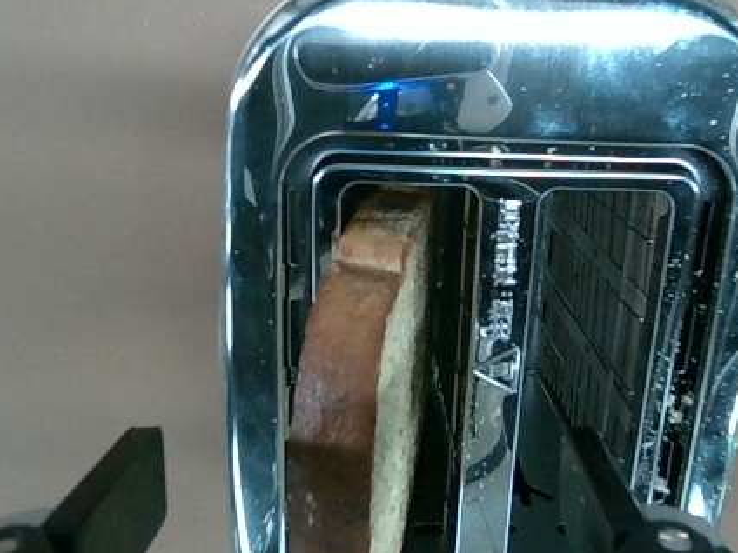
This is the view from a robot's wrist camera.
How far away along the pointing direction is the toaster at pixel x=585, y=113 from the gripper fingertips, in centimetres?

1.2 cm

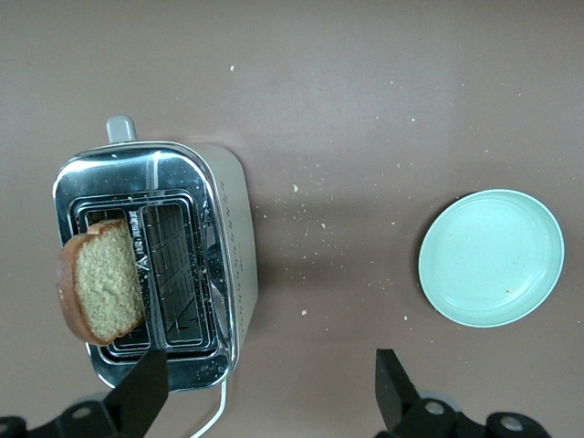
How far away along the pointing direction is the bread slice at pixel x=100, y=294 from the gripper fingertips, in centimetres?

14.0 cm

